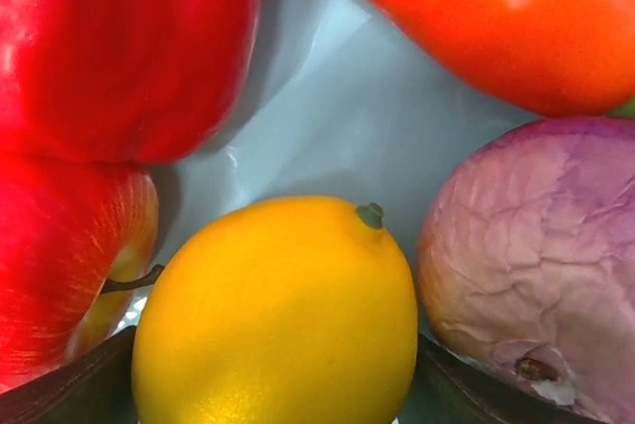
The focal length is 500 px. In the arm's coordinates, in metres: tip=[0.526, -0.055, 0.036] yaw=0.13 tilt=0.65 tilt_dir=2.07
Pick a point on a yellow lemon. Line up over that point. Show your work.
Yellow lemon: pixel (279, 337)
Where the gripper would land: (268, 337)
Gap right in the picture ≈ 0.017 m
Gap up in the picture ≈ 0.020 m
Picture right, in the arm's axes = (cos(yaw), sin(yaw)) = (cos(0.13), sin(0.13)) = (0.992, 0.130)
Picture up, in the arm's axes = (-sin(yaw), cos(yaw)) = (-0.130, 0.992)
Move = gap right · picture right + gap up · picture up = 0.017 · (0.992, 0.130) + 0.020 · (-0.130, 0.992) = (0.014, 0.022) m
Goal = tip + move = (0.526, -0.055) + (0.014, 0.022) = (0.540, -0.033) m
Distance to move = √(0.014² + 0.022²) = 0.026 m
Lined up already (within 0.02 m)? 0.026 ≥ 0.02, so no
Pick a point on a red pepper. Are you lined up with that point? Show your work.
Red pepper: pixel (73, 43)
Where the gripper would land: (268, 337)
Gap right in the picture ≈ -0.015 m
Gap up in the picture ≈ 0.075 m
Picture right, in the arm's axes = (cos(yaw), sin(yaw)) = (cos(0.13), sin(0.13)) = (0.992, 0.130)
Picture up, in the arm's axes = (-sin(yaw), cos(yaw)) = (-0.130, 0.992)
Move = gap right · picture right + gap up · picture up = -0.015 · (0.992, 0.130) + 0.075 · (-0.130, 0.992) = (-0.025, 0.072) m
Goal = tip + move = (0.526, -0.055) + (-0.025, 0.072) = (0.501, 0.017) m
Distance to move = √((-0.025)² + 0.072²) = 0.076 m
Lined up (within 0.02 m)? 0.076 ≥ 0.02, so no
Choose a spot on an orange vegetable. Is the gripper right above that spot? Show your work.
Orange vegetable: pixel (524, 19)
Where the gripper would land: (268, 337)
Gap right in the picture ≈ 0.060 m
Gap up in the picture ≈ 0.079 m
Picture right, in the arm's axes = (cos(yaw), sin(yaw)) = (cos(0.13), sin(0.13)) = (0.992, 0.130)
Picture up, in the arm's axes = (-sin(yaw), cos(yaw)) = (-0.130, 0.992)
Move = gap right · picture right + gap up · picture up = 0.060 · (0.992, 0.130) + 0.079 · (-0.130, 0.992) = (0.049, 0.086) m
Goal = tip + move = (0.526, -0.055) + (0.049, 0.086) = (0.575, 0.031) m
Distance to move = √(0.049² + 0.086²) = 0.099 m
Lined up (within 0.02 m)? 0.099 ≥ 0.02, so no
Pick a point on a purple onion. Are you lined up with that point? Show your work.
Purple onion: pixel (562, 271)
Where the gripper would land: (268, 337)
Gap right in the picture ≈ 0.066 m
Gap up in the picture ≈ 0.037 m
Picture right, in the arm's axes = (cos(yaw), sin(yaw)) = (cos(0.13), sin(0.13)) = (0.992, 0.130)
Picture up, in the arm's axes = (-sin(yaw), cos(yaw)) = (-0.130, 0.992)
Move = gap right · picture right + gap up · picture up = 0.066 · (0.992, 0.130) + 0.037 · (-0.130, 0.992) = (0.061, 0.045) m
Goal = tip + move = (0.526, -0.055) + (0.061, 0.045) = (0.587, -0.010) m
Distance to move = √(0.061² + 0.045²) = 0.076 m
Lined up (within 0.02 m)? 0.076 ≥ 0.02, so no
